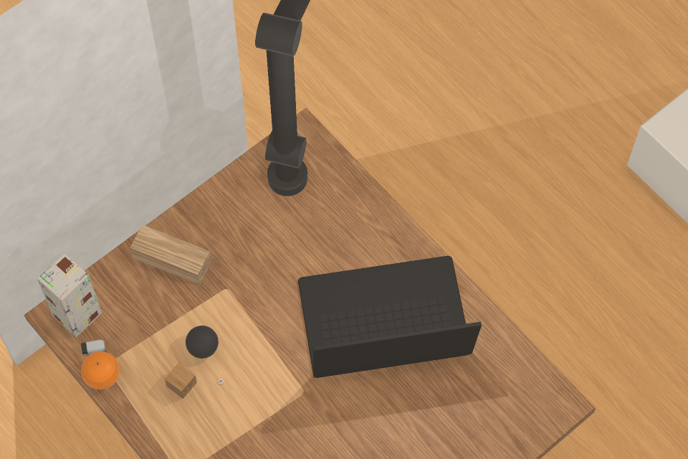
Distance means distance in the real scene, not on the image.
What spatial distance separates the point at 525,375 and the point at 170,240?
30.78 inches

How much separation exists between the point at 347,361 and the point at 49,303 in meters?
0.61

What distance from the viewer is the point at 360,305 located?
3.35 metres

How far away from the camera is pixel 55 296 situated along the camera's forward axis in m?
3.16

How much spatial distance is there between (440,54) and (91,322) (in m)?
1.61

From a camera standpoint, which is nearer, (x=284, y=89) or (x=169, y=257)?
(x=284, y=89)

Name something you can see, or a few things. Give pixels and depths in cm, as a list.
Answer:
- laptop [385,313]: 333.7 cm
- box [69,295]: 316.3 cm

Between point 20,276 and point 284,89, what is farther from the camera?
point 20,276

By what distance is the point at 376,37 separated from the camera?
458.5 cm

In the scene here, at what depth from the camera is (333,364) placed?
321.2cm

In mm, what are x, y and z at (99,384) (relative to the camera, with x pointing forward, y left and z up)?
(3229, 487, -308)

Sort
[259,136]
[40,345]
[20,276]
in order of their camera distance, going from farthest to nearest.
[259,136], [40,345], [20,276]

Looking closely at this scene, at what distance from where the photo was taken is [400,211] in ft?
11.32

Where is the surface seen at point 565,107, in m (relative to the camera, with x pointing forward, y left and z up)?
(4.490, -0.614, 0.336)

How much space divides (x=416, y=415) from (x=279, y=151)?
605 millimetres

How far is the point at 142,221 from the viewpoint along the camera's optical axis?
4049mm

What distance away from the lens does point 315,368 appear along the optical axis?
3.21m

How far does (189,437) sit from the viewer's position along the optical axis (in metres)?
3.23
